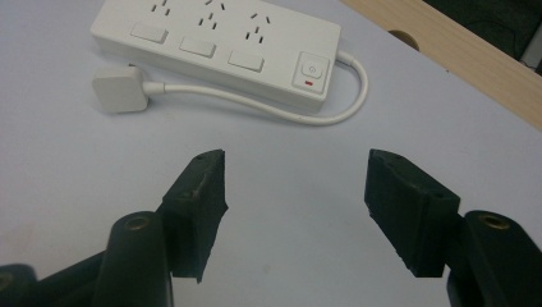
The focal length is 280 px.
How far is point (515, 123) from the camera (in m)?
0.28
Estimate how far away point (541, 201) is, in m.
0.26
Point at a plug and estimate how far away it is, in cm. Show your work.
Location: (120, 88)
Opposite edges: (95, 89), (162, 89)
Size in the image = 162 − 95 = 67 px
True size ≈ 5.1 cm
Distance from the camera = focal length × true size / size in the image = 280 × 5.1 / 67 = 21.3 cm
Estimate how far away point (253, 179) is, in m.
0.24
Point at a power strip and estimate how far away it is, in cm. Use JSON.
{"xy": [249, 45], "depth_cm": 24.7}
